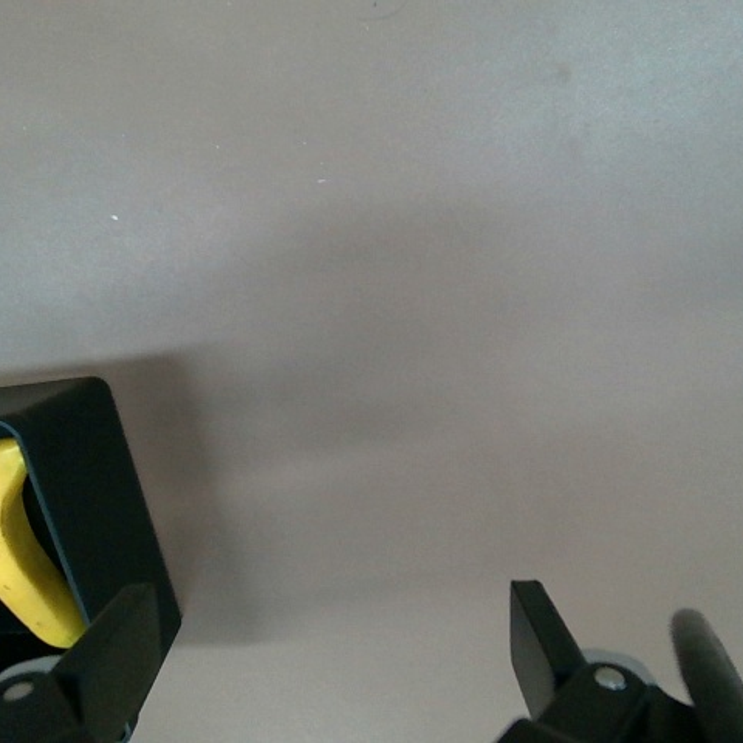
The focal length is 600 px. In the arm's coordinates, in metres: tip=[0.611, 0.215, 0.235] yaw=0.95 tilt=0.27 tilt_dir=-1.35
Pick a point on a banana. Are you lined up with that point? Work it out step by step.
Banana: pixel (14, 564)
Where the gripper would land: (419, 353)
Offset right in the picture ≈ -0.271 m
Offset up in the picture ≈ -0.142 m
Picture right, in the arm's axes = (cos(yaw), sin(yaw)) = (cos(0.95), sin(0.95)) = (0.582, 0.813)
Picture up, in the arm's axes = (-sin(yaw), cos(yaw)) = (-0.813, 0.582)
Move = offset right * picture right + offset up * picture up = -0.271 * (0.582, 0.813) + (-0.142) * (-0.813, 0.582) = (-0.042, -0.303) m
Target = tip + move = (0.611, 0.215) + (-0.042, -0.303) = (0.569, -0.088) m
Length of the move = sqrt((-0.042)^2 + (-0.303)^2) = 0.306 m
Lined up (within 0.02 m)? 0.306 >= 0.02, so no
